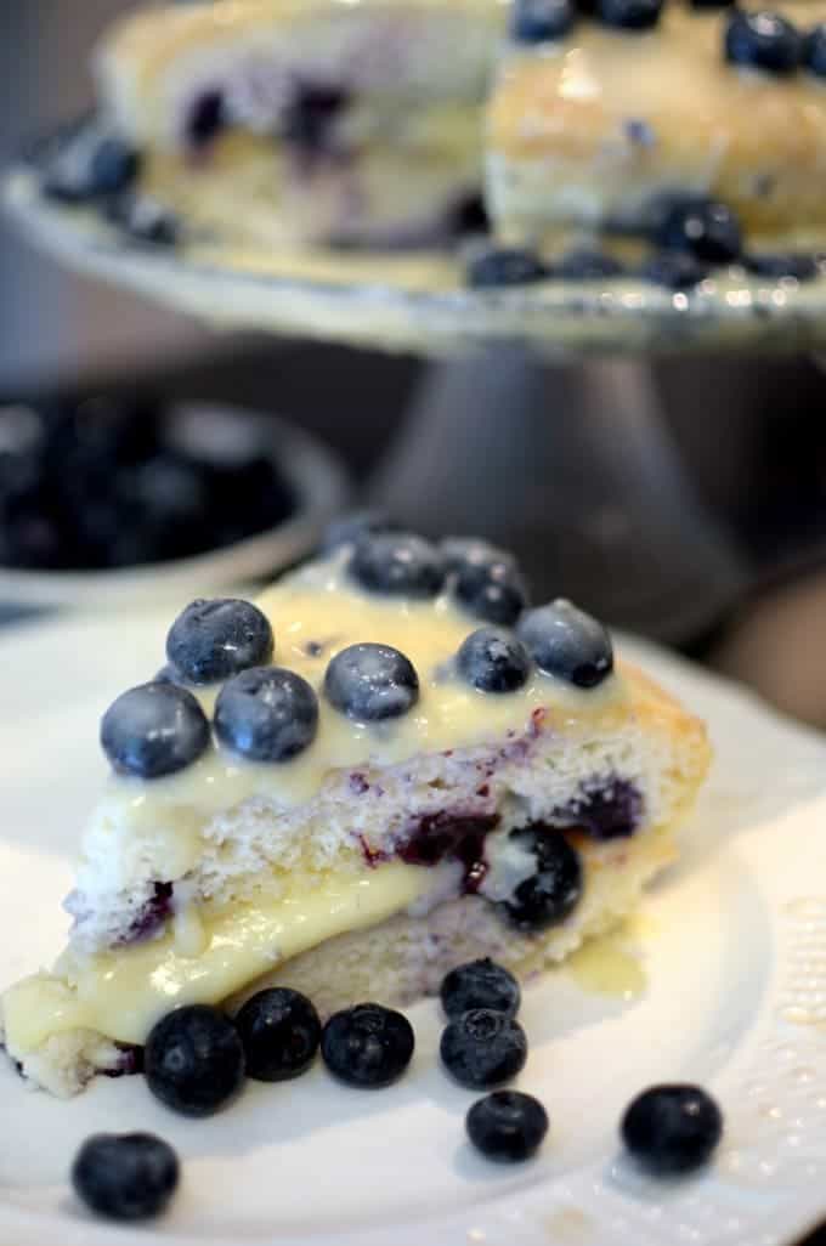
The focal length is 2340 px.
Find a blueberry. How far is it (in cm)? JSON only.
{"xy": [194, 1060], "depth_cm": 33.6}
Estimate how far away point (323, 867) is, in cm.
36.3
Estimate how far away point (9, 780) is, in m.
0.417
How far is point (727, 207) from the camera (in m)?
0.447
